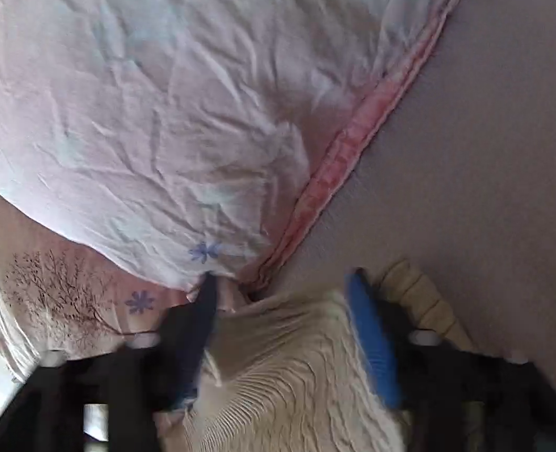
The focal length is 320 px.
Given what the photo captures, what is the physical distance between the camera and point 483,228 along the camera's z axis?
0.11 m

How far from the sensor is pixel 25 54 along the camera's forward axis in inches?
3.48

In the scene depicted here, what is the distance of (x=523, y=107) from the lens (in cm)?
9.5

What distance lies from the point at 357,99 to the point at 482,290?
114 millimetres

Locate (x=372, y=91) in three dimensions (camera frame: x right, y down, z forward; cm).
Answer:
(5.1, -7.2, 16.0)

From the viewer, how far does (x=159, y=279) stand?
8.63 inches

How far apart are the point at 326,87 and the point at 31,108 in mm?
137

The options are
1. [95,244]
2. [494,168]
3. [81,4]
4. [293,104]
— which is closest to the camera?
[81,4]

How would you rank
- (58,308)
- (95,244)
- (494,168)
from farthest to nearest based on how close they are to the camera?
(58,308) → (95,244) → (494,168)

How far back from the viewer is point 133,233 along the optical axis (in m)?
0.17

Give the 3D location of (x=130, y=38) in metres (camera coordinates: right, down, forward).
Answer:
(-0.054, -0.067, 0.094)

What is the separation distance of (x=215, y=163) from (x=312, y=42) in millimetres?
69

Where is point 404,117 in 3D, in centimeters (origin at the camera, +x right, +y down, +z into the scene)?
(6.9, -5.8, 15.9)

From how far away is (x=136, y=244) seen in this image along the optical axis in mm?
181

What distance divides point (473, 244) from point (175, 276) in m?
0.18

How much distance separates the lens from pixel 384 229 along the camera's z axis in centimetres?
16.2

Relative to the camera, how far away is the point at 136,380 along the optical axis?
64 mm

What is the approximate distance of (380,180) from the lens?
0.559 ft

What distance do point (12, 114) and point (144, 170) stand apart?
0.08m

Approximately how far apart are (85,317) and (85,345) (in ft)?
0.13

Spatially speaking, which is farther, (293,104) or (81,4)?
(293,104)

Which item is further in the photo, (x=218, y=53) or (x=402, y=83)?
(x=402, y=83)

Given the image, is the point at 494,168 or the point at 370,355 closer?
the point at 370,355
